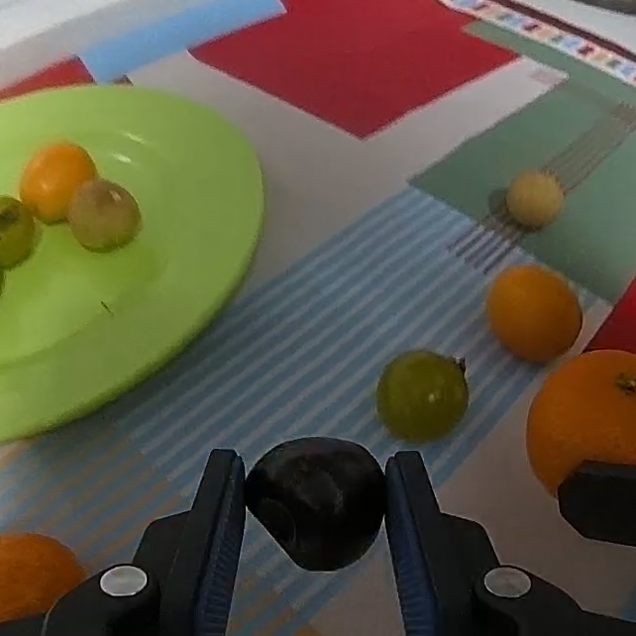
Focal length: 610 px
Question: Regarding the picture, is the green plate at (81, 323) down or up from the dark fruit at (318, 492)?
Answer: up

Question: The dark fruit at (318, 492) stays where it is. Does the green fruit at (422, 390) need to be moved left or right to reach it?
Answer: left

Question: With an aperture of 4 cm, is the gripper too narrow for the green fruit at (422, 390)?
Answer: no

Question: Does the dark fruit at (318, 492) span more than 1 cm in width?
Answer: yes

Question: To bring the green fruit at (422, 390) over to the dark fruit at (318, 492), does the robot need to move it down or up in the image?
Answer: down

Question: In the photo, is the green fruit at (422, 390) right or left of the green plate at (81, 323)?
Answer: right

